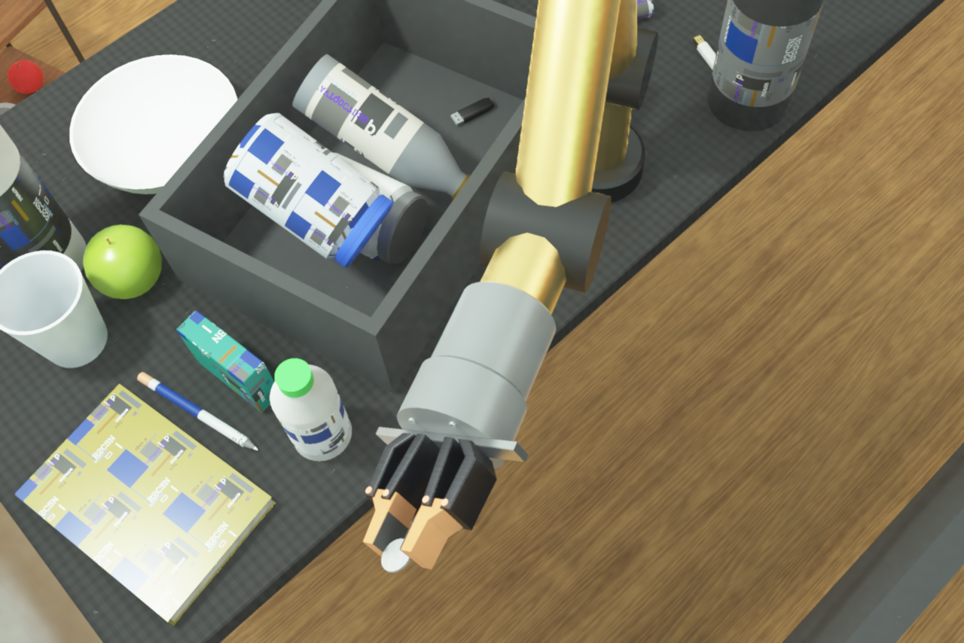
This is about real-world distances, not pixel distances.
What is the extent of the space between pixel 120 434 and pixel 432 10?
53.5 centimetres

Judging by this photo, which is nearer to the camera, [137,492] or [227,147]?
[137,492]

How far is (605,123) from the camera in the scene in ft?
3.181

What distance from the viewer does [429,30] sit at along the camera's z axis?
1111 mm

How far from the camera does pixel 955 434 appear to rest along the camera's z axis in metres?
1.661

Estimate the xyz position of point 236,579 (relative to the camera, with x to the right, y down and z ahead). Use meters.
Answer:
(-0.215, 0.226, 0.893)

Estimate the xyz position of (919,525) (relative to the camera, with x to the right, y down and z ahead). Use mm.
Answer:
(372, 174, 868)

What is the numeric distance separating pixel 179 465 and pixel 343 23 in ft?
1.601

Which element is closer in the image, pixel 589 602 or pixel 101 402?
pixel 101 402

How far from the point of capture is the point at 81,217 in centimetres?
108.4

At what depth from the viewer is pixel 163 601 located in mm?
870

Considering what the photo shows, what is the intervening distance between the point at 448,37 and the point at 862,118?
3.813 ft

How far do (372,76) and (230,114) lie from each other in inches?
8.60

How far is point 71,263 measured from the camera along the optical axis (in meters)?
0.941

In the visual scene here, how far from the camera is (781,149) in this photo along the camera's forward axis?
6.378 feet

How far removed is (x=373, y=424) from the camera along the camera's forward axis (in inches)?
37.61

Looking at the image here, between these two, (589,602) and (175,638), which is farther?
(589,602)
